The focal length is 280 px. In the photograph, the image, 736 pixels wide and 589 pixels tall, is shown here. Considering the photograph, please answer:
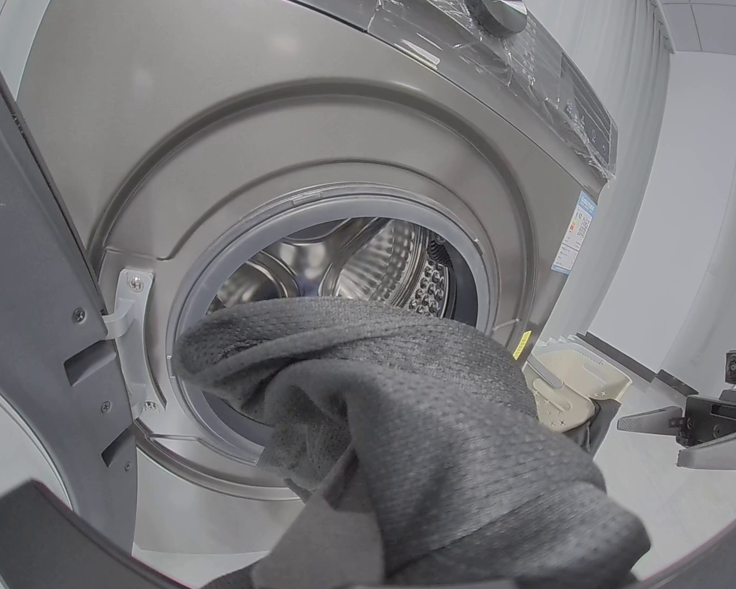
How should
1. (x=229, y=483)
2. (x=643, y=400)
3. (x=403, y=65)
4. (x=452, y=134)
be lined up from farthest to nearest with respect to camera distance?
1. (x=643, y=400)
2. (x=229, y=483)
3. (x=452, y=134)
4. (x=403, y=65)

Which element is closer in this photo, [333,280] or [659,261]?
[333,280]

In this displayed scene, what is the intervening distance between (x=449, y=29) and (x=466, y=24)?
0.046ft

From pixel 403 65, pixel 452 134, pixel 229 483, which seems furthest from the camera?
pixel 229 483

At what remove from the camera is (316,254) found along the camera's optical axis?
486 mm

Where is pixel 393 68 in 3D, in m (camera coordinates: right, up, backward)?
(0.012, 0.142, -0.141)

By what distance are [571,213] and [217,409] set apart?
43.6 centimetres

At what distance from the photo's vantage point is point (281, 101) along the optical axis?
140 millimetres

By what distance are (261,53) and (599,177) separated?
391mm

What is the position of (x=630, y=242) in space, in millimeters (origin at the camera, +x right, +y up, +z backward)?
(2036, 356, -1555)

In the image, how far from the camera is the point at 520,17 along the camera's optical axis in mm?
126

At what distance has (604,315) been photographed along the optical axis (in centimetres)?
176.8

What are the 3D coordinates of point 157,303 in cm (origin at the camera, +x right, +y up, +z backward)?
(-14.3, -0.9, -16.7)

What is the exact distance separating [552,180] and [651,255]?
2264 millimetres

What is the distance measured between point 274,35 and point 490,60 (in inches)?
6.07

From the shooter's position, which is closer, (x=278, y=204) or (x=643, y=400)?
(x=278, y=204)

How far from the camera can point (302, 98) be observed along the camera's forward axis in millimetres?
143

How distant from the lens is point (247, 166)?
0.15 m

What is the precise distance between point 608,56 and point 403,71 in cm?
165.9

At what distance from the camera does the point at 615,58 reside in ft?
2.48

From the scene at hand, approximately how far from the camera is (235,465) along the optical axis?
26.5cm

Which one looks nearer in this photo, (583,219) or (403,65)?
(403,65)

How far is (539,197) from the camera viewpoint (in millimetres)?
240
